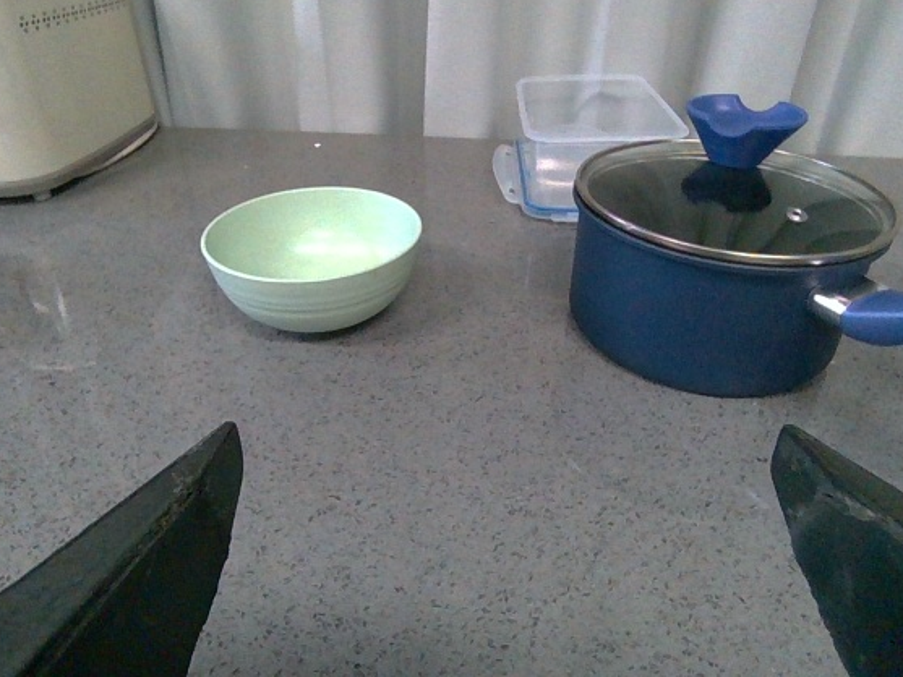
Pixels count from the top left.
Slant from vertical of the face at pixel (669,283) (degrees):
7 degrees
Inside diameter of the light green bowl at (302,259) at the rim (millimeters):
124 millimetres
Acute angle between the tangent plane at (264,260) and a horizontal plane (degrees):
58 degrees
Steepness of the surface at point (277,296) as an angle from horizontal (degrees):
78 degrees
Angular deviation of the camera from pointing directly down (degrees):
55 degrees
